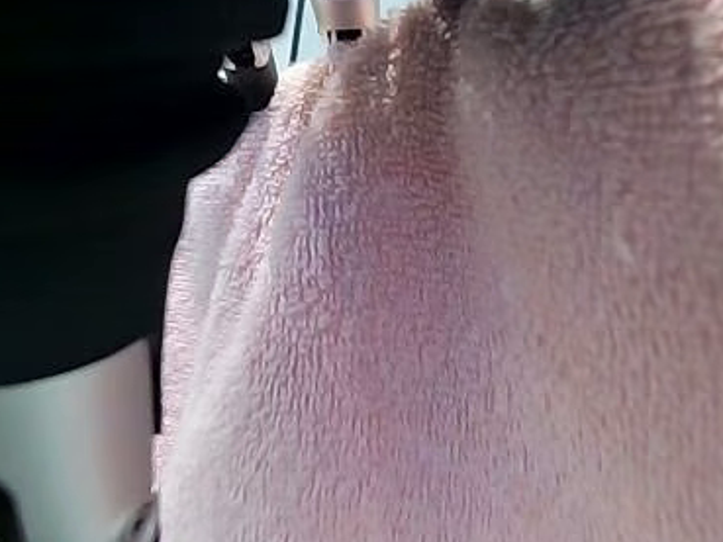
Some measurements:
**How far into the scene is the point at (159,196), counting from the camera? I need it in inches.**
2.5 in

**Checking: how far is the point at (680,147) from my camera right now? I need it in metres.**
0.096 m

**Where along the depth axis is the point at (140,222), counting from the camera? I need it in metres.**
0.064 m

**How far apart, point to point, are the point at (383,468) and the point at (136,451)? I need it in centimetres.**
4.3 cm

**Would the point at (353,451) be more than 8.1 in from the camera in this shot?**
Nope

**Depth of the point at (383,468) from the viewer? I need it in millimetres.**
111 mm

